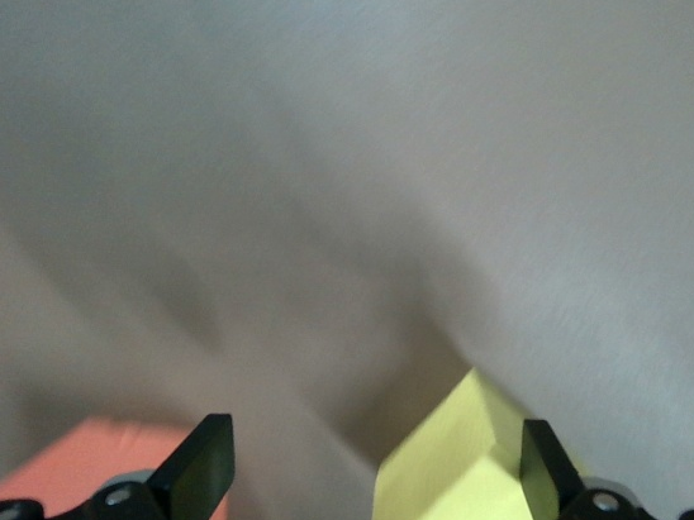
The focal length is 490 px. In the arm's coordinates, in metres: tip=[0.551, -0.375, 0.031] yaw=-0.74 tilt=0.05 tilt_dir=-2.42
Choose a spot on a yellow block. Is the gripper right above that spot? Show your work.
Yellow block: at (464, 486)
Going straight down, the gripper lands at: (384, 396)
Offset right in the picture ≈ 0.027 m
Offset up in the picture ≈ -0.001 m
Picture right, in the arm's axes = (cos(yaw), sin(yaw)) = (cos(-0.74), sin(-0.74)) = (0.738, -0.674)
Picture up, in the arm's axes = (-sin(yaw), cos(yaw)) = (0.674, 0.738)
Move = offset right * picture right + offset up * picture up = 0.027 * (0.738, -0.674) + (-0.001) * (0.674, 0.738) = (0.019, -0.019) m
Target = tip + move = (0.551, -0.375) + (0.019, -0.019) = (0.570, -0.394) m
Distance to move = sqrt(0.019^2 + (-0.019)^2) = 0.027 m
Lined up (within 0.02 m)? 0.027 >= 0.02, so no
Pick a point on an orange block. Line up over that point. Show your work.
Orange block: at (90, 468)
Going straight down, the gripper lands at: (384, 396)
Offset right in the picture ≈ -0.111 m
Offset up in the picture ≈ -0.019 m
Picture right, in the arm's axes = (cos(yaw), sin(yaw)) = (cos(-0.74), sin(-0.74)) = (0.738, -0.674)
Picture up, in the arm's axes = (-sin(yaw), cos(yaw)) = (0.674, 0.738)
Move = offset right * picture right + offset up * picture up = -0.111 * (0.738, -0.674) + (-0.019) * (0.674, 0.738) = (-0.095, 0.061) m
Target = tip + move = (0.551, -0.375) + (-0.095, 0.061) = (0.456, -0.314) m
Distance to move = sqrt((-0.095)^2 + 0.061^2) = 0.113 m
Already lined up (within 0.02 m)? 0.113 >= 0.02, so no
